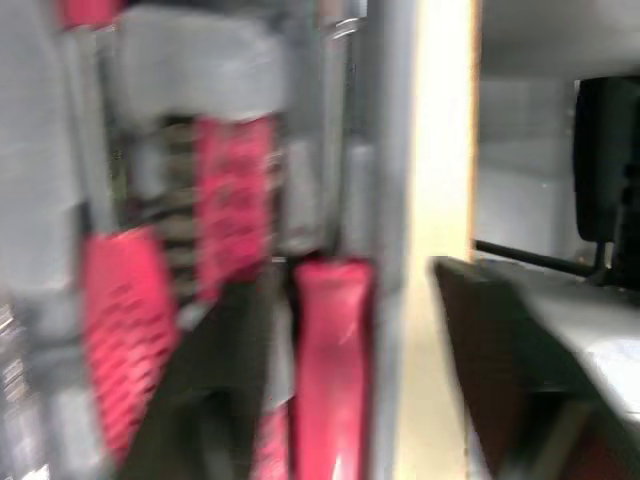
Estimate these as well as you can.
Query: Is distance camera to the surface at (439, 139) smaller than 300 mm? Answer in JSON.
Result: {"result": true}
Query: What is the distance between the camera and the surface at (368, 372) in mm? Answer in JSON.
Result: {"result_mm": 111}
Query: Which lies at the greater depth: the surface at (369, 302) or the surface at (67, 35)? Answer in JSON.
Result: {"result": "surface at (369, 302)"}
